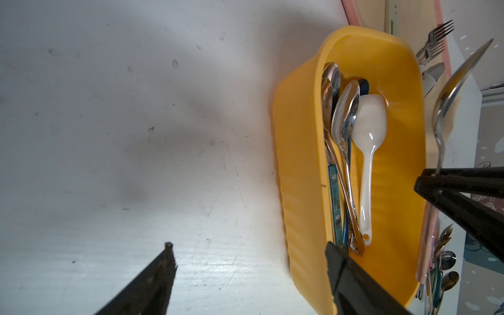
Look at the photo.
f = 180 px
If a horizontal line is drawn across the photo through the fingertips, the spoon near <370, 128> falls above it.
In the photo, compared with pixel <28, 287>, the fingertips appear higher.
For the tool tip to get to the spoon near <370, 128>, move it 0.140 m to the right, 0.020 m up and 0.132 m forward.
